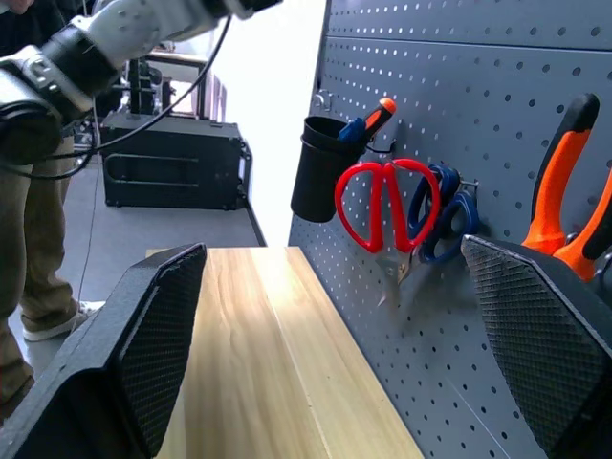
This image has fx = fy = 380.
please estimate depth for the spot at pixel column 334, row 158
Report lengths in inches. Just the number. 16.6
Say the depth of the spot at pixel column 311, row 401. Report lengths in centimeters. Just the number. 43.3
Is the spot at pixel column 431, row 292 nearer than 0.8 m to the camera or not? yep
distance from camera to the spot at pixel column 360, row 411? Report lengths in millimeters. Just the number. 429
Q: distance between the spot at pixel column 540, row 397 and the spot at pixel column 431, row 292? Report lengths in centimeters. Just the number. 32.6
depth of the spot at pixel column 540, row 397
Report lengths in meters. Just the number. 0.072
